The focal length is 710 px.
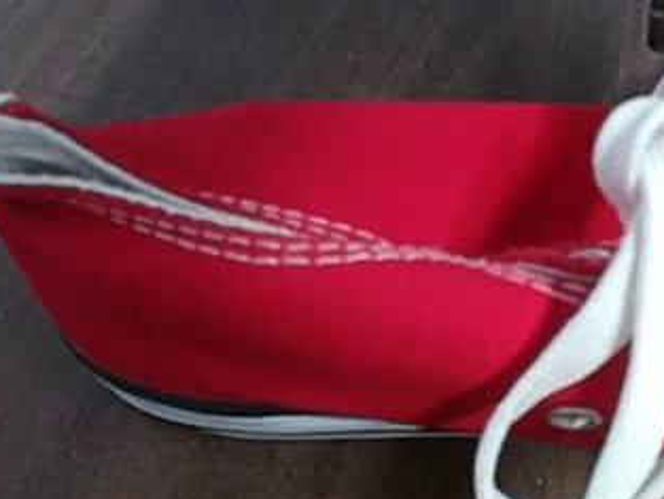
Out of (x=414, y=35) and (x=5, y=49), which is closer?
(x=414, y=35)

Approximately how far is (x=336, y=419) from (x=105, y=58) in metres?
0.141

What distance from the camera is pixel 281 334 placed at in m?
0.098

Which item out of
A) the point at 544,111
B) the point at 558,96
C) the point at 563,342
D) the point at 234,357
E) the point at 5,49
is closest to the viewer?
the point at 563,342

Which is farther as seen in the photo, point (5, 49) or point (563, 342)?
point (5, 49)

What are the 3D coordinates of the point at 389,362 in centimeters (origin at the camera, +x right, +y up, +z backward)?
(0.7, -1.5, -9.5)

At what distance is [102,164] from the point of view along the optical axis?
0.108 meters

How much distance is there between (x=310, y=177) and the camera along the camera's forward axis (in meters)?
0.125

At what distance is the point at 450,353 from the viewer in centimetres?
9.2

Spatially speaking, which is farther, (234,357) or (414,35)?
(414,35)

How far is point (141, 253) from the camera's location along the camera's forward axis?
10.1 cm

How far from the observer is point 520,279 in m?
0.094

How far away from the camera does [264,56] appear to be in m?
0.197

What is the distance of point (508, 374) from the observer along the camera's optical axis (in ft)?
0.300

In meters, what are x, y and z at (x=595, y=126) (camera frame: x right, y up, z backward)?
(0.049, 0.023, -0.126)

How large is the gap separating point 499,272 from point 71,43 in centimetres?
17.3

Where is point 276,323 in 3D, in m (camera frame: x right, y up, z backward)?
(-0.008, -0.010, -0.098)

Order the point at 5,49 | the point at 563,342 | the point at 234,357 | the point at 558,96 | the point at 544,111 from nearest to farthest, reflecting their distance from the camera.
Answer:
the point at 563,342 < the point at 234,357 < the point at 544,111 < the point at 558,96 < the point at 5,49

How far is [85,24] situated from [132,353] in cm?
14.1

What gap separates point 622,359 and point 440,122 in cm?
6.0

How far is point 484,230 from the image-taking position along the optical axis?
12.1 centimetres

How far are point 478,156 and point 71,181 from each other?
0.230 ft

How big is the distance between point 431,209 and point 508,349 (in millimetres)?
39
